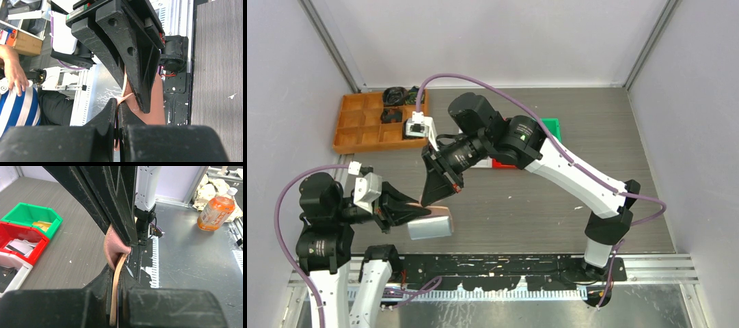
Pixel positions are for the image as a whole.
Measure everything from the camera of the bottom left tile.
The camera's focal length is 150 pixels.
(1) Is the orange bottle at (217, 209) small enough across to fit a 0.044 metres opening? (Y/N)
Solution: N
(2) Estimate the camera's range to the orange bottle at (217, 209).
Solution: Close to 62.0 centimetres.
